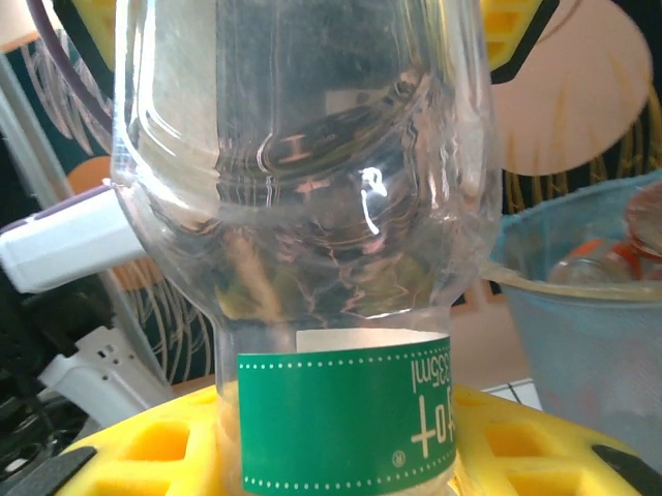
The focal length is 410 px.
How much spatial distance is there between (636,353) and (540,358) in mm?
71

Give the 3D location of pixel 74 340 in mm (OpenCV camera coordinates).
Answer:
(-231, 80, 366)

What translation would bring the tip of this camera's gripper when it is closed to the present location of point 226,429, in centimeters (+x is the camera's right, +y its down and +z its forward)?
(-1.9, -0.5, -2.7)

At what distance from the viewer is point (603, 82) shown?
0.569m

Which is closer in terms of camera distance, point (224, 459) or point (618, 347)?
point (224, 459)

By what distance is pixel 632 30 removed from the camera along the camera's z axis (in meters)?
0.550

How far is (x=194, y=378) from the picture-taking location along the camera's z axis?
2.436 feet

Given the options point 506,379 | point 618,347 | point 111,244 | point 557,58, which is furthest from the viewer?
point 506,379

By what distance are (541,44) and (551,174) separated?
0.182 meters

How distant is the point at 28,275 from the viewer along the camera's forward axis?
329 millimetres

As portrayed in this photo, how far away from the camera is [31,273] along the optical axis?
32.8 centimetres

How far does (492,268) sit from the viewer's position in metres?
0.318

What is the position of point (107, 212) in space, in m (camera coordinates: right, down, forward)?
(-0.167, -0.030, 0.303)

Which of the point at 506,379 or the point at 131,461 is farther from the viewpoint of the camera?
the point at 506,379

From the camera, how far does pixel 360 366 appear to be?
0.172 ft

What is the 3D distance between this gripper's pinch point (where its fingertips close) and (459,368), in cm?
66.8

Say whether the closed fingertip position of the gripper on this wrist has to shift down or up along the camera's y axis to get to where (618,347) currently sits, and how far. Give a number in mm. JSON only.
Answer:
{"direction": "down", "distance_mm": 23}

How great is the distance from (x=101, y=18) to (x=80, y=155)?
0.646 m

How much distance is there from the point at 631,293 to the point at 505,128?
43.3 cm

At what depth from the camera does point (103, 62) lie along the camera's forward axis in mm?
110

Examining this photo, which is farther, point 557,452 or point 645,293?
point 645,293

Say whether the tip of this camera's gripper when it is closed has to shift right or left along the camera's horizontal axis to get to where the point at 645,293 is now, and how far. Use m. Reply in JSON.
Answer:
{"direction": "right", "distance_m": 0.171}

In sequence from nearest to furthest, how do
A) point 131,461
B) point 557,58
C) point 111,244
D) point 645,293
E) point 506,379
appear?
1. point 131,461
2. point 645,293
3. point 111,244
4. point 557,58
5. point 506,379

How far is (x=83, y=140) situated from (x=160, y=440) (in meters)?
0.707

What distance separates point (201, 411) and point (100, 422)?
1.254 ft

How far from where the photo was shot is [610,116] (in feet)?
1.901

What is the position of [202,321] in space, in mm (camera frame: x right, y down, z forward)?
(-226, 122, 717)
